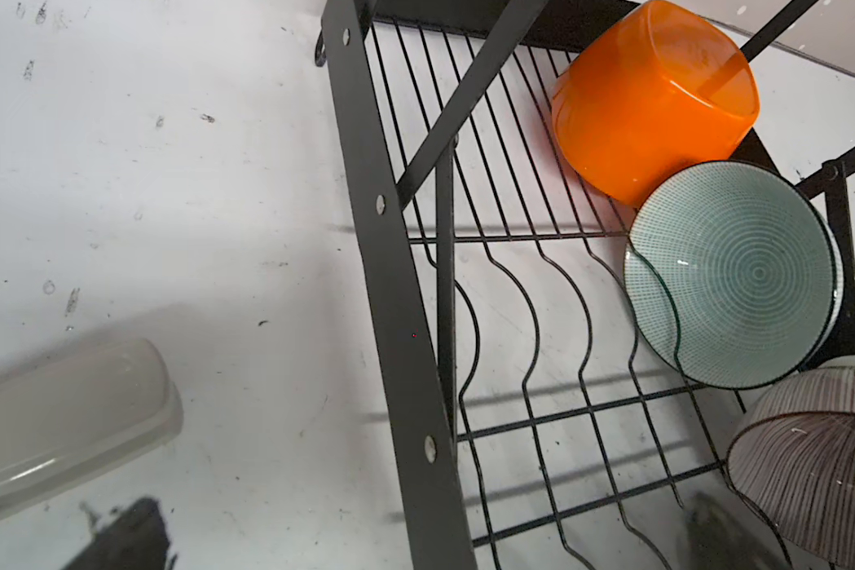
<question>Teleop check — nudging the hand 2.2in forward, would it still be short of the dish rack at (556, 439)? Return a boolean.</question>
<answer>True</answer>
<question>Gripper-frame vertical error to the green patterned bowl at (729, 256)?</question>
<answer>Down by 2.9in</answer>
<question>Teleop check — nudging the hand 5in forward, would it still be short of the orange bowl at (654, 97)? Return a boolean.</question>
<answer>True</answer>
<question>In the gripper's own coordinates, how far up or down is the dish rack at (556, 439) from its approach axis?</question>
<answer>Down by 5.3in</answer>
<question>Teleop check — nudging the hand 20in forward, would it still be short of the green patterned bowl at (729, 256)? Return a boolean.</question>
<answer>False</answer>
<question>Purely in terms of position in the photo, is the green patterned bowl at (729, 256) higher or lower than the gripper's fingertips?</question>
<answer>Higher</answer>
